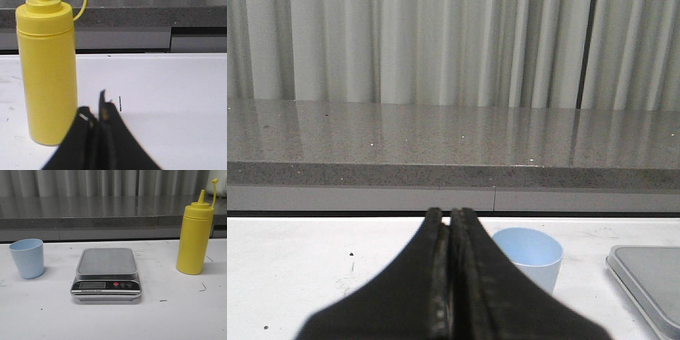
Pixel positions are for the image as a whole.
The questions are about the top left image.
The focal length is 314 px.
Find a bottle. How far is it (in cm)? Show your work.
Pixel: (47, 79)
Edge pixels: (19, 50), (75, 55)
Size in pixels = sqrt((75 - 19)**2 + (55 - 50)**2) = 56 px
Actual size ~ 6.1 cm
Depth = focal length * actual size / size in pixels = 314 * 6.1 / 56 = 34.2 cm
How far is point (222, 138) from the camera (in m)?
0.382
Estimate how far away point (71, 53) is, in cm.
34.8
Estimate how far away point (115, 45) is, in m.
0.609
